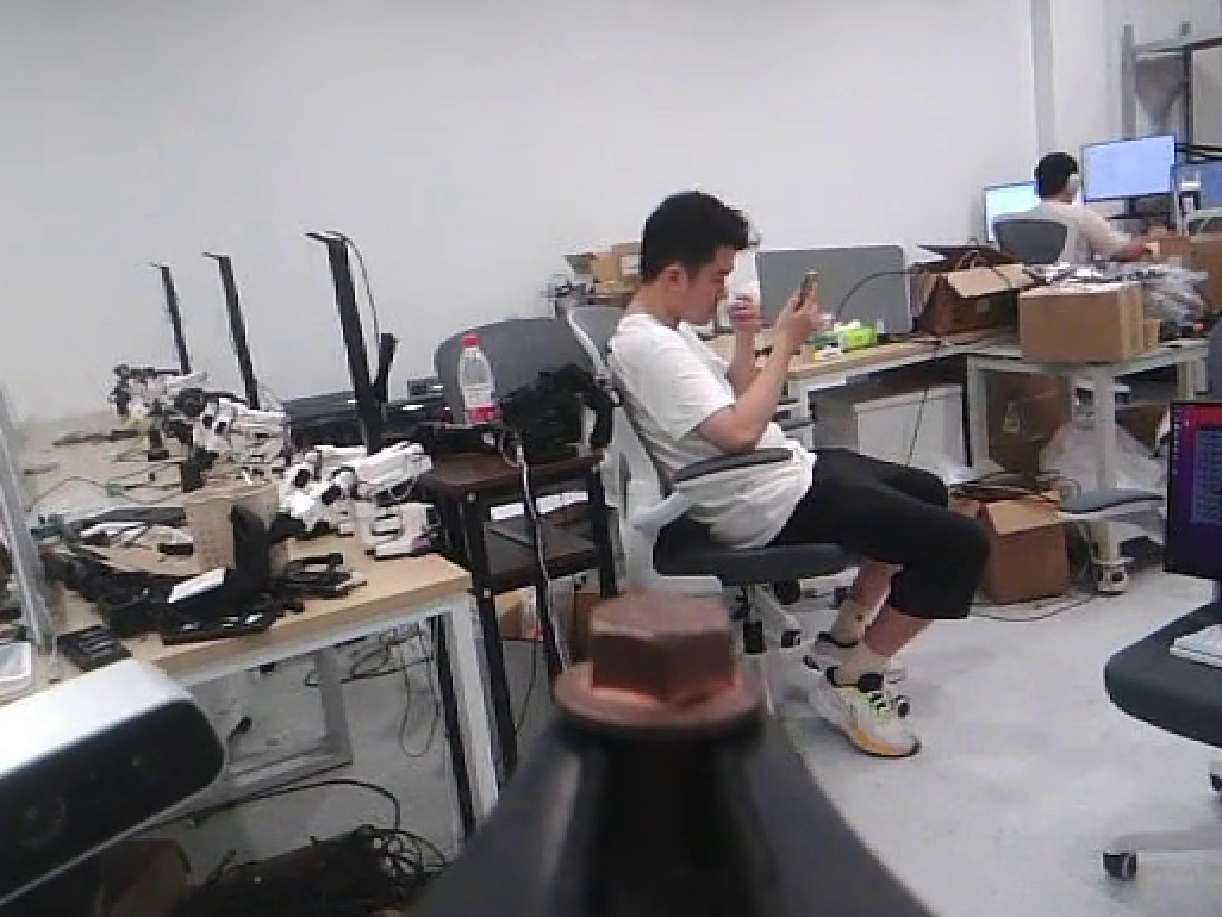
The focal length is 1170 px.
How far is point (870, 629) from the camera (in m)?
2.65
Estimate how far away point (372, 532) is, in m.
1.95
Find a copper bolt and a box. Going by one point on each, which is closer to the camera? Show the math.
Copper bolt: at (661, 672), depth ~ 10.9 cm
Box: at (1068, 322), depth ~ 316.5 cm
Compare the depths: 10.9 < 316.5
Closer to the camera: copper bolt
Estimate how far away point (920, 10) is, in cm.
535.1
